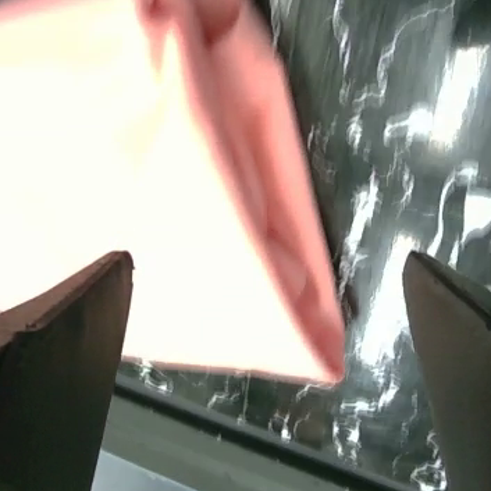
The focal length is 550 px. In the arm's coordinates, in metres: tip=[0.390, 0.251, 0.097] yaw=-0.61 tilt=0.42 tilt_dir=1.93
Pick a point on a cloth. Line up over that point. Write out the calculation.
Cloth: pixel (120, 85)
Going straight down, the gripper lands at: (347, 109)
Error right in the picture ~ -0.075 m
Error up in the picture ~ 0.018 m
Picture right, in the arm's axes = (cos(yaw), sin(yaw)) = (cos(-0.61), sin(-0.61)) = (0.820, -0.573)
Picture up, in the arm's axes = (-sin(yaw), cos(yaw)) = (0.573, 0.820)
Move = error right * picture right + error up * picture up = -0.075 * (0.820, -0.573) + 0.018 * (0.573, 0.820) = (-0.051, 0.058) m
New position = tip + move = (0.390, 0.251) + (-0.051, 0.058) = (0.339, 0.309) m
Distance to move = sqrt((-0.051)**2 + 0.058**2) = 0.077 m
Already lined up (within 0.02 m)? 0.077 >= 0.02, so no
